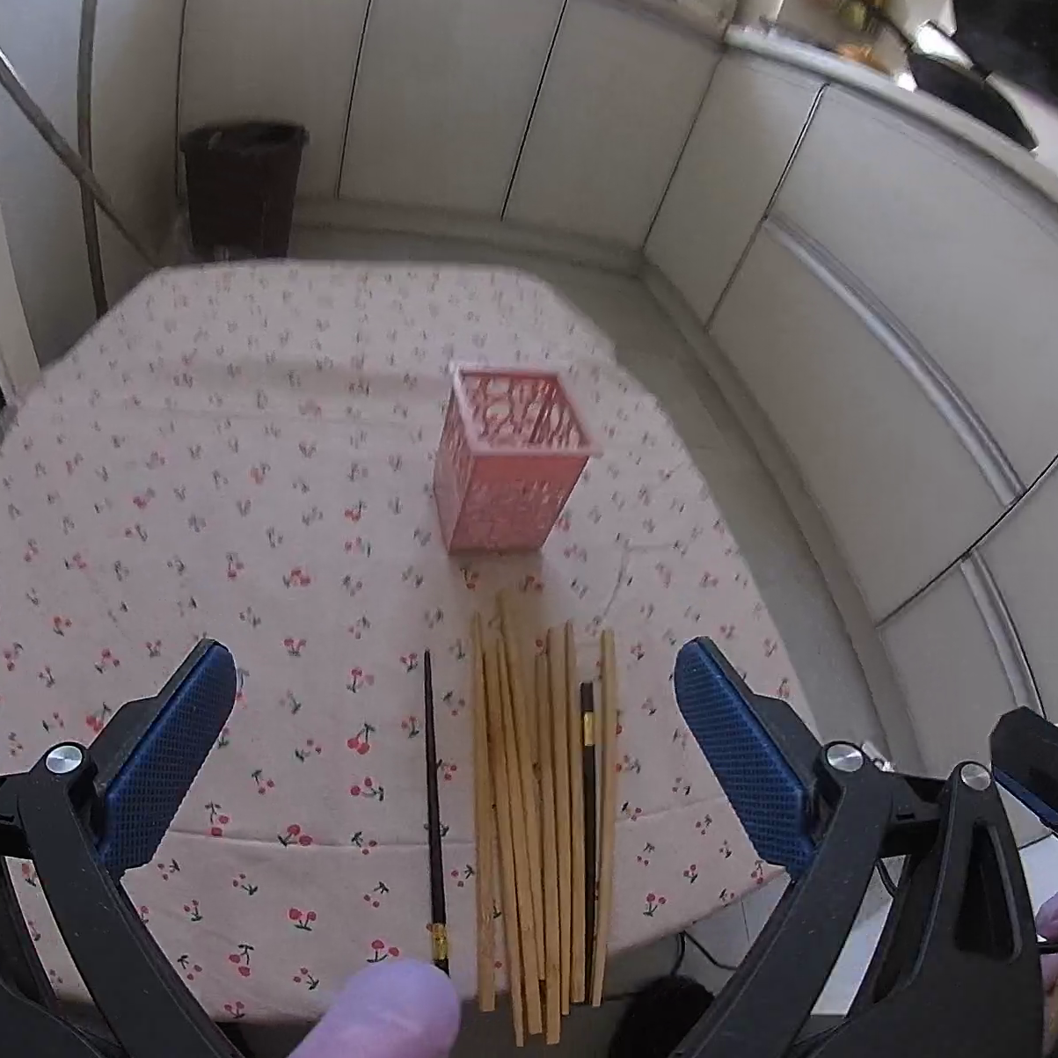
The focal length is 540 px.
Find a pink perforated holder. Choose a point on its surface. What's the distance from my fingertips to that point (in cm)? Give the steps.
Where the fingertips would meet: pixel (456, 637), depth ≈ 13.1 cm
Pink perforated holder: pixel (480, 490), depth ≈ 31.3 cm
Forward = object depth - fingertip depth = 31.3 - 13.1 = 18.2 cm
Right of the fingertips ≈ 1.3 cm
Down from the fingertips ≈ -3.8 cm
Total distance = √(forward² + right² + down²) = √(18.2² + 1.3² + (-3.8)²) = 18.6 cm
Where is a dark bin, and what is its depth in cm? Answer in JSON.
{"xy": [240, 169], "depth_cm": 78.8}
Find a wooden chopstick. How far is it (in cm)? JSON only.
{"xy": [485, 828], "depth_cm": 24.7}
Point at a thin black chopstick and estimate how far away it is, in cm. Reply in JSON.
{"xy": [431, 748], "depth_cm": 27.4}
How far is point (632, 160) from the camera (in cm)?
110.9
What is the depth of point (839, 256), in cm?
69.0
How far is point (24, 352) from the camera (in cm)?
39.0
